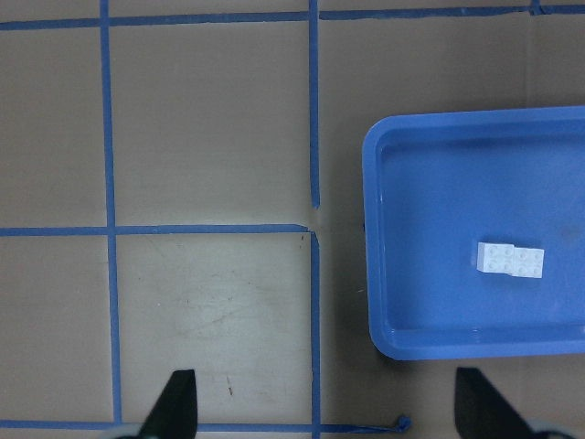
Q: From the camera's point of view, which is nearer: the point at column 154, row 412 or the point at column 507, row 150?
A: Of the point at column 154, row 412 and the point at column 507, row 150, the shallower in depth is the point at column 154, row 412.
